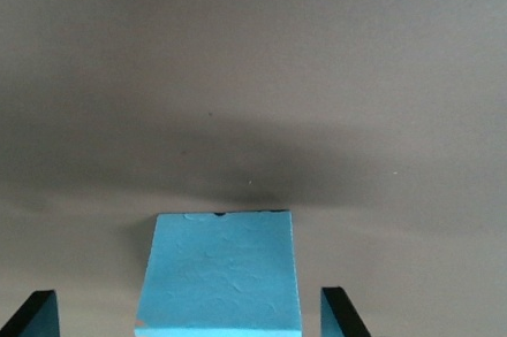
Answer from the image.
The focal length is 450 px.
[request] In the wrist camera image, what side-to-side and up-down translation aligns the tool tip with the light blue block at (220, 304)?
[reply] Right by 11 mm, down by 7 mm
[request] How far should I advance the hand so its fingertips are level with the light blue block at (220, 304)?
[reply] About 5 mm
